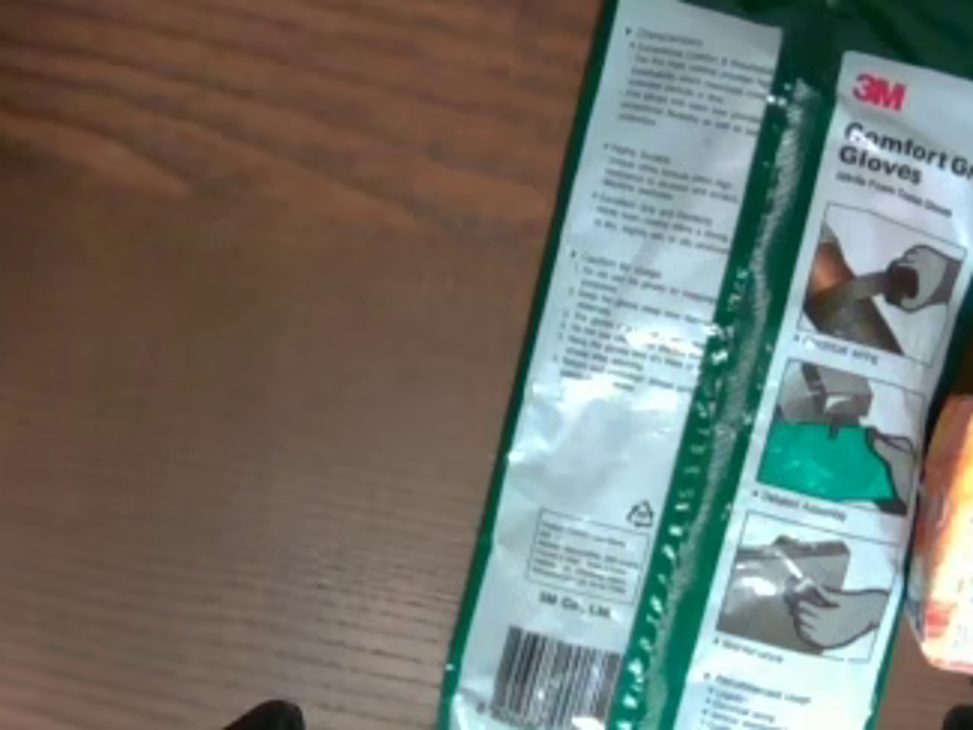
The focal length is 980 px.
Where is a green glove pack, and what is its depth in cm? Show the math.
Location: (827, 37)
Endpoints: (531, 326), (927, 421)
Span in pixels = √((927 − 531)² + (421 − 326)²) = 407 px
Real span ≈ 12.5 cm
Depth = focal length × real span ÷ span in pixels = 980 × 12.5 ÷ 407 = 30.1 cm
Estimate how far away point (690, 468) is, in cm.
29.6
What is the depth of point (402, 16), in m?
0.294
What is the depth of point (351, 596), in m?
0.311
